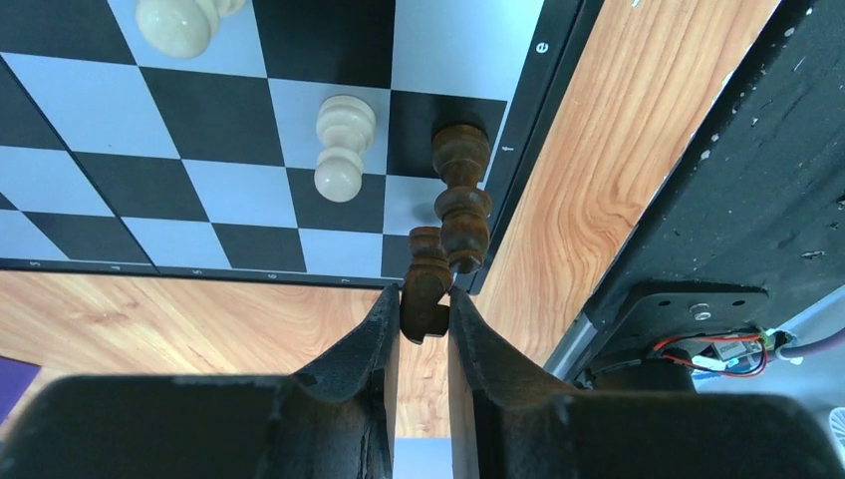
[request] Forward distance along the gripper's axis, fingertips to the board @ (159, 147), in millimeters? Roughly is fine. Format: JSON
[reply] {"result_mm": 22}
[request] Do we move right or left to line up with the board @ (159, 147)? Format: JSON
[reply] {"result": "left"}
